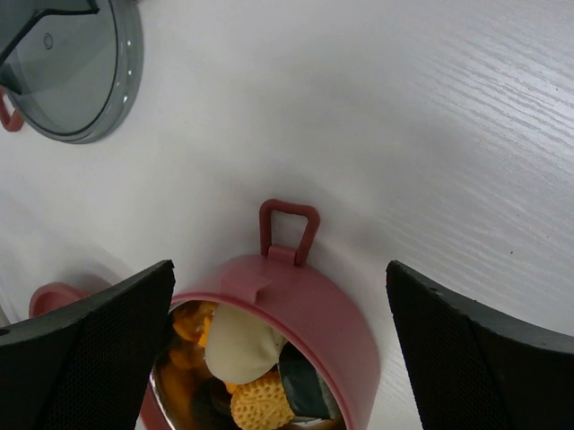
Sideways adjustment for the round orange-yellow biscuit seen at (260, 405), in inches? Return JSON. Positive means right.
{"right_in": -0.5}
